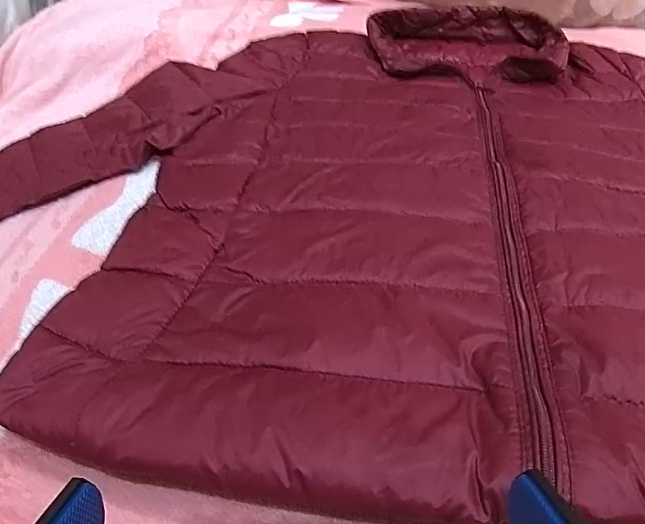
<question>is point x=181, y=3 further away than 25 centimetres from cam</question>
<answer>Yep.</answer>
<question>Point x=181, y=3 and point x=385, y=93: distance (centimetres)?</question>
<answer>37 centimetres.</answer>
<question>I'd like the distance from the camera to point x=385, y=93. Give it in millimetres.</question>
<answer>443 millimetres.</answer>
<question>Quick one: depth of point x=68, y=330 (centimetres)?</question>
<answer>24 centimetres.</answer>
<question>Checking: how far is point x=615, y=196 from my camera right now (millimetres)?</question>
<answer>305 millimetres.</answer>
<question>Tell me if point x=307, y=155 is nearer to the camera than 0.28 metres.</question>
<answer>Nope.</answer>
